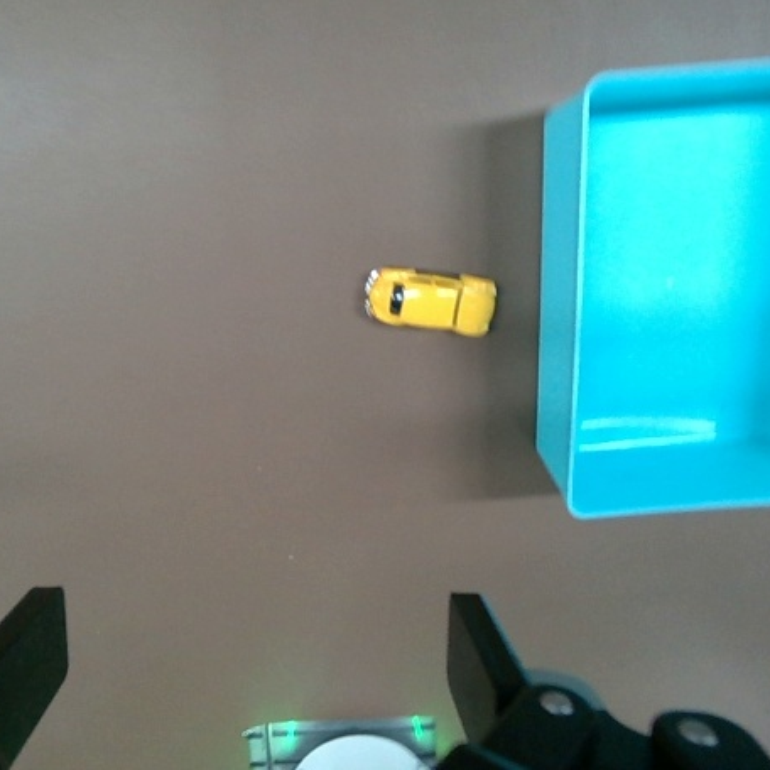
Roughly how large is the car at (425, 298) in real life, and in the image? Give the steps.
Physical span ≈ 10.7 cm
Edges: (366, 290), (494, 309)
Span in pixels = √((494 - 366)² + (309 - 290)²) = 129 px
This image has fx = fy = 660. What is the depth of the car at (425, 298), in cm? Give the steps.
Depth = focal length × physical span / span in pixels = 660 × 10.7 / 129 = 54.7 cm
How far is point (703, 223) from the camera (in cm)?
54.7
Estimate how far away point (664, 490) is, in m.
0.532
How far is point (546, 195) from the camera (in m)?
0.525
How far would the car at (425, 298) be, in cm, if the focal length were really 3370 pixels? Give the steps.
Depth = focal length × physical span / span in pixels = 3370 × 10.7 / 129 = 279.5 cm
